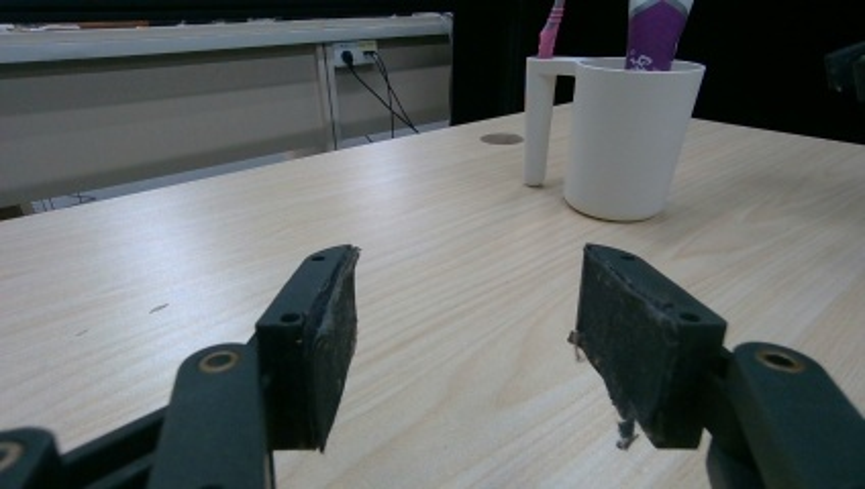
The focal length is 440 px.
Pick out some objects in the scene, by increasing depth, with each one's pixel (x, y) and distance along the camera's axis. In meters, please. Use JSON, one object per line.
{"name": "purple toothpaste tube", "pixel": [655, 27], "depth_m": 0.265}
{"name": "white plastic cup", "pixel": [629, 129], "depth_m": 0.268}
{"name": "pink toothbrush", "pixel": [547, 35], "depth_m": 0.313}
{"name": "white power outlet", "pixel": [362, 51], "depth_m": 1.516}

